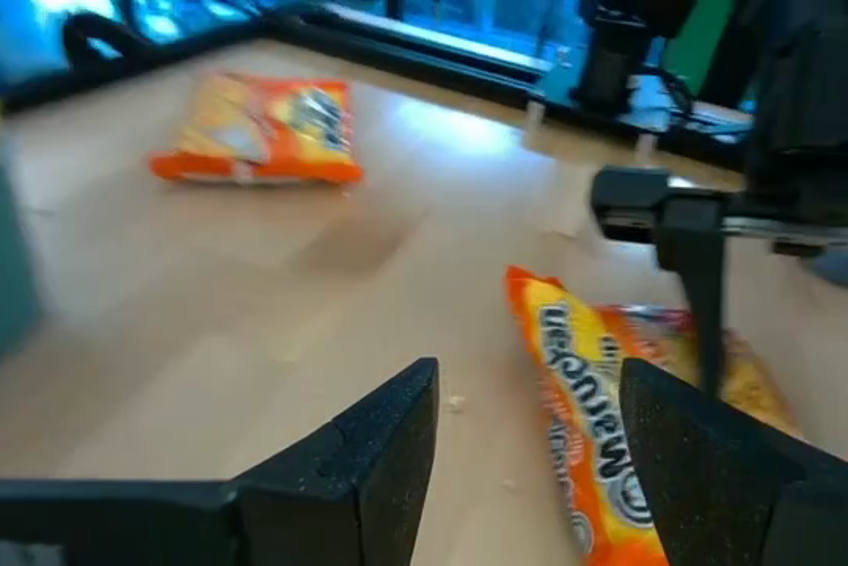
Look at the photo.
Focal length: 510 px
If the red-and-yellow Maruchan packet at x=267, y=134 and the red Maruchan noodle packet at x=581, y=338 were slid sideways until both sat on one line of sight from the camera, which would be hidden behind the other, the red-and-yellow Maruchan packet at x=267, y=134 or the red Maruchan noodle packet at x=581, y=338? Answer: the red-and-yellow Maruchan packet
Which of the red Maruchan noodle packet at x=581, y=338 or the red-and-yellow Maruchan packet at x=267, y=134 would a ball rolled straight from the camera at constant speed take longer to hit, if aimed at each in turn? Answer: the red-and-yellow Maruchan packet
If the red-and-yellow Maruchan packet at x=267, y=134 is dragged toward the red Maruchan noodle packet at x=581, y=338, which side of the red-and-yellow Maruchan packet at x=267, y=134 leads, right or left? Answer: right
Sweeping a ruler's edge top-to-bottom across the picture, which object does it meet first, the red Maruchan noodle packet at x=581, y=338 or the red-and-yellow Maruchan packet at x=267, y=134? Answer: the red-and-yellow Maruchan packet
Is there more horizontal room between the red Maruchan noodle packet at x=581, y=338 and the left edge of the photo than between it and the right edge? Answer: yes
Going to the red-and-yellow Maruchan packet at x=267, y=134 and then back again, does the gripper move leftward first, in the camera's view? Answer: yes
